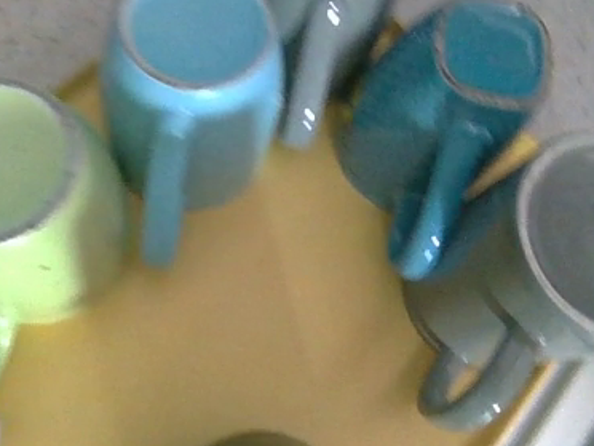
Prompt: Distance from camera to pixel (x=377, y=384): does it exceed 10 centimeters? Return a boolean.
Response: true

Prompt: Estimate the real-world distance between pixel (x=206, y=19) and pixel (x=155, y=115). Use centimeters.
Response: 4

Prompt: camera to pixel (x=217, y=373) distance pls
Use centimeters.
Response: 29

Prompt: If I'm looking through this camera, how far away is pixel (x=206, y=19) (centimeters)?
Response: 22

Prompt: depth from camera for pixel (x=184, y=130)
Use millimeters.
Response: 220

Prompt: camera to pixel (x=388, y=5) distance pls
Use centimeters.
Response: 27

